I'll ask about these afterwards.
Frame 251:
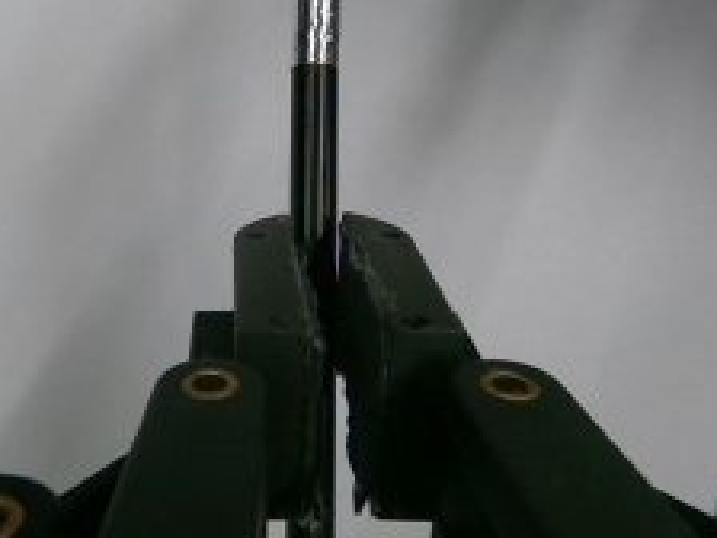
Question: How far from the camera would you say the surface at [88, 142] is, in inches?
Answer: About 7 in

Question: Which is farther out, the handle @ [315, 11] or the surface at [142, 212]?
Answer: The surface at [142, 212]

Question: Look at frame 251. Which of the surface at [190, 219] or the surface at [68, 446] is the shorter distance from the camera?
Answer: The surface at [68, 446]

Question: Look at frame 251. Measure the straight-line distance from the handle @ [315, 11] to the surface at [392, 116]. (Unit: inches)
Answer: About 4 in

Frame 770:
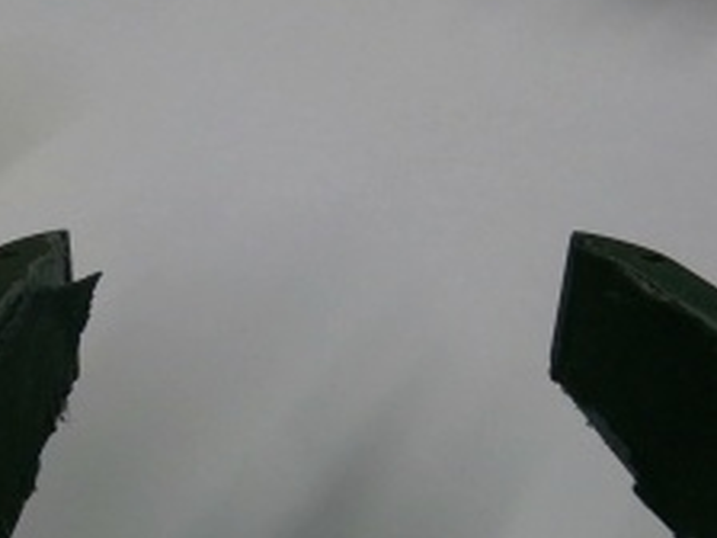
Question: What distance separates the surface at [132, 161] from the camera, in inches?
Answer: About 9 in

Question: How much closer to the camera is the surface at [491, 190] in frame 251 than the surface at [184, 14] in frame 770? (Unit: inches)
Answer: 3 in

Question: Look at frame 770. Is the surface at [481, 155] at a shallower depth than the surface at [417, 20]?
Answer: Yes

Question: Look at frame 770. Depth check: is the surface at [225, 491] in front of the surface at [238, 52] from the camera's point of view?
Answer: Yes

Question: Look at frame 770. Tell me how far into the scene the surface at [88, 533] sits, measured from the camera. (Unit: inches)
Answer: About 6 in

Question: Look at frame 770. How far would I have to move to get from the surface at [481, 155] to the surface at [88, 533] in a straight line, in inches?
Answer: About 7 in

